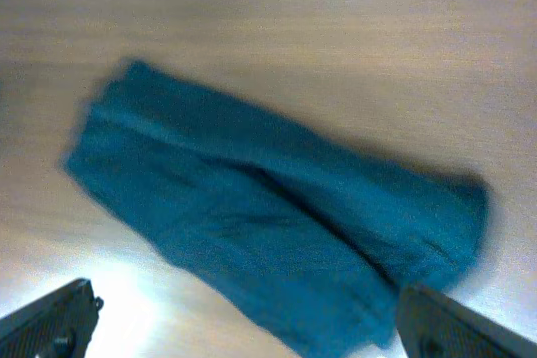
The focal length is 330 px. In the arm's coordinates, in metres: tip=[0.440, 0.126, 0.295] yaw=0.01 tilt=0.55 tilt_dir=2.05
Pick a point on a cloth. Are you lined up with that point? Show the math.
Cloth: at (299, 222)
Where the gripper would land: (314, 222)
Error right in the image ≈ -0.016 m
Error up in the image ≈ 0.000 m
Image right, in the arm's axes = (cos(yaw), sin(yaw)) = (cos(0.01), sin(0.01)) = (1.000, 0.010)
Image up, in the arm's axes = (-sin(yaw), cos(yaw)) = (-0.010, 1.000)
Move = error right × image right + error up × image up = -0.016 × (1.000, 0.010) + 0.000 × (-0.010, 1.000) = (-0.016, 0.000) m
New position = tip + move = (0.440, 0.126) + (-0.016, 0.000) = (0.424, 0.126) m
Length of the move = √((-0.016)² + 0.000²) = 0.016 m
Lined up (within 0.02 m)? 0.016 < 0.02, so yes
